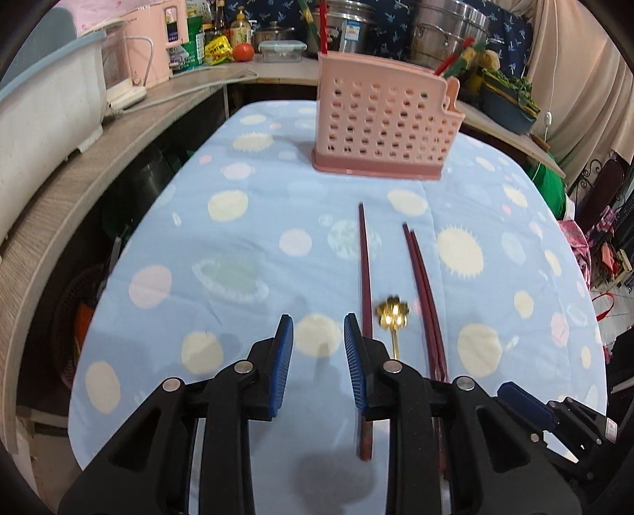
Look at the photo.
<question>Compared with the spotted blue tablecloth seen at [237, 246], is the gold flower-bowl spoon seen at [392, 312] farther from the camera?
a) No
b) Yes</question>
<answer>a)</answer>
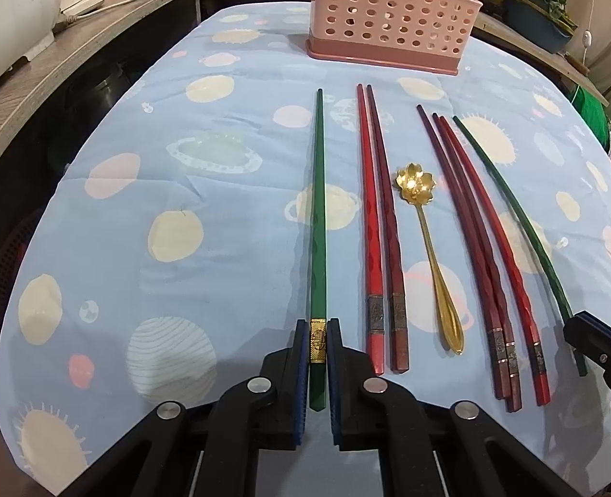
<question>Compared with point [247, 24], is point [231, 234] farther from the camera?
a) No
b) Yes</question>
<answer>a)</answer>
